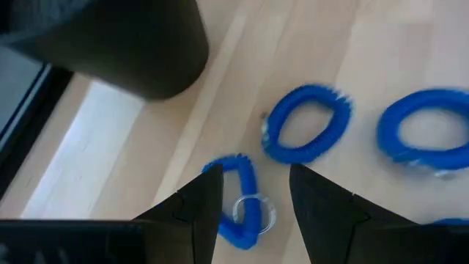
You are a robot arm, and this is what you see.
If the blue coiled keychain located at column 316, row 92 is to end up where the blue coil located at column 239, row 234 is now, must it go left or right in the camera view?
left
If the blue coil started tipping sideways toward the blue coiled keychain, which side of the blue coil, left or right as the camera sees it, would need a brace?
right
